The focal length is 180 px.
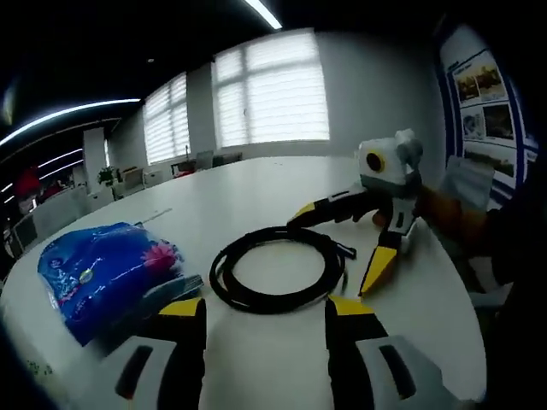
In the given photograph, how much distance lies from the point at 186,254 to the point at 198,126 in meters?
3.195

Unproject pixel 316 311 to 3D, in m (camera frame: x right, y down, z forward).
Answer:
(0.038, 0.077, 0.130)

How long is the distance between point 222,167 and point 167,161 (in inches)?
118.48

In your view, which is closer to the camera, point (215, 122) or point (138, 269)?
point (138, 269)

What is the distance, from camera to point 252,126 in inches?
92.95

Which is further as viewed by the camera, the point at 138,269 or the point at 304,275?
the point at 304,275

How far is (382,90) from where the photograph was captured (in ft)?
4.623

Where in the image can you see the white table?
[256,184]

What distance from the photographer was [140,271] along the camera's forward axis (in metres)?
0.123

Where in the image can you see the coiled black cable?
(278, 268)

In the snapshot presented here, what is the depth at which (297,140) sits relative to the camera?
216.1cm

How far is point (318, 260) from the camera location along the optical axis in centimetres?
19.3

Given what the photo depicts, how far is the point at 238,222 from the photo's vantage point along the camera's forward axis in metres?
0.310

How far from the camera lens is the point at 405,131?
0.514ft

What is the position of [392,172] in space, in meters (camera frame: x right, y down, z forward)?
(0.142, -0.051, 0.169)

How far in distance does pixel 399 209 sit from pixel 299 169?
679mm

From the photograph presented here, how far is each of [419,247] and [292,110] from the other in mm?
2328

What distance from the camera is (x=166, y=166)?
3.449 m

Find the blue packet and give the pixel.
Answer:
(101, 272)

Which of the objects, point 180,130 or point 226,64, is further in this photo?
point 180,130
